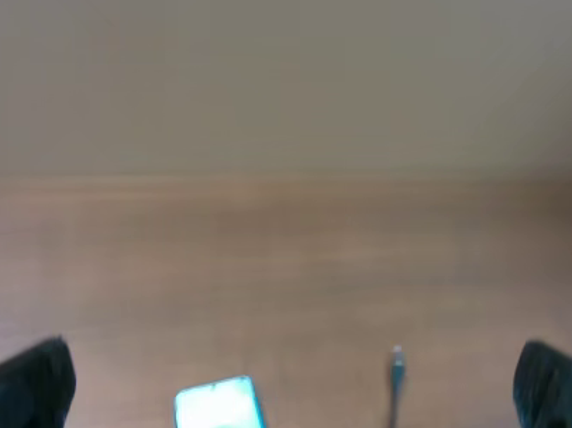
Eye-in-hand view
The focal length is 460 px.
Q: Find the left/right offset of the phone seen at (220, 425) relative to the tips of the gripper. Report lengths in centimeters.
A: 6.7 centimeters to the left
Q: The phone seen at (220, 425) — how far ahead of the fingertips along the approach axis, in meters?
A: About 0.186 meters
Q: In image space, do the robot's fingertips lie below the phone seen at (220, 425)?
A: No
